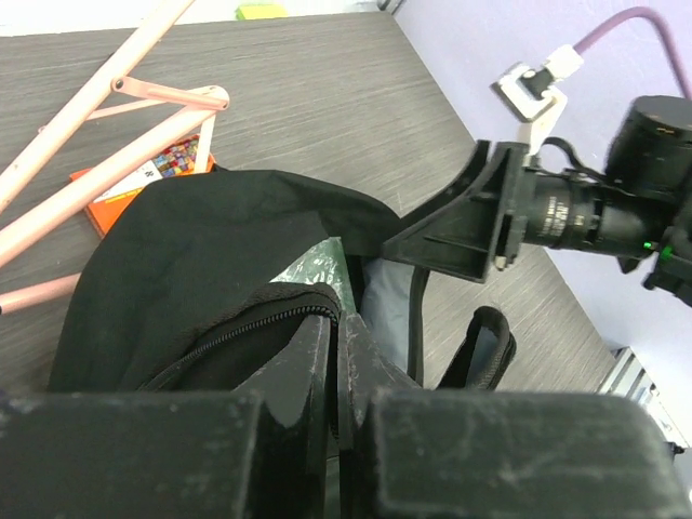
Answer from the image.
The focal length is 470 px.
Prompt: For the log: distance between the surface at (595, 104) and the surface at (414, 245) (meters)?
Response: Roughly 0.503 meters in a straight line.

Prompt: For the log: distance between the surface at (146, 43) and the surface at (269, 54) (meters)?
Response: Roughly 0.357 meters in a straight line.

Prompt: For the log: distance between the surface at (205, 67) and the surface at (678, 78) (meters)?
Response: Roughly 0.598 meters in a straight line.

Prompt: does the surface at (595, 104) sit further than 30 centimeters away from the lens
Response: yes

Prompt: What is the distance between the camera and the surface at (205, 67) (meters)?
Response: Approximately 0.560 meters.

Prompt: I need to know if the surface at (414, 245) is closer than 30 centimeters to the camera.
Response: no

